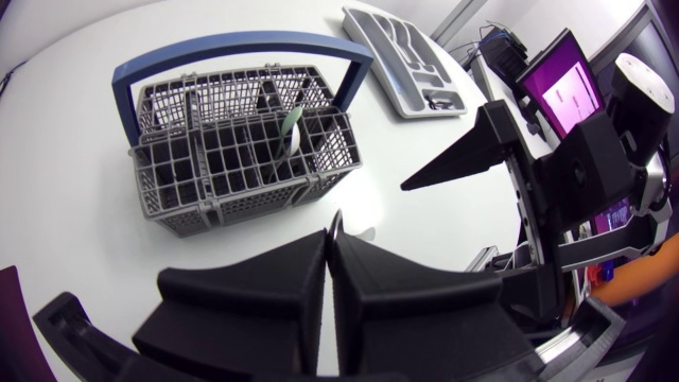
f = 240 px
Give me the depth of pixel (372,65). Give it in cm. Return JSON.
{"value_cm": 51}
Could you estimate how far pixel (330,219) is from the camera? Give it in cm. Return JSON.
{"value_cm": 34}
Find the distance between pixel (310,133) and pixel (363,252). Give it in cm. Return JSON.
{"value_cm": 20}
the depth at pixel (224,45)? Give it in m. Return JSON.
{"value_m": 0.12}
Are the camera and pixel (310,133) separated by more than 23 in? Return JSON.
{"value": false}
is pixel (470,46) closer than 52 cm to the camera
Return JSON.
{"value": false}
